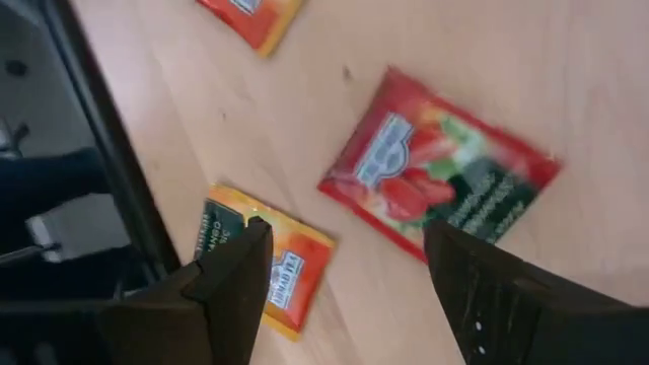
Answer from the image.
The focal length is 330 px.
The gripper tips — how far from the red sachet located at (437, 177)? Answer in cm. roughly 5.2 cm
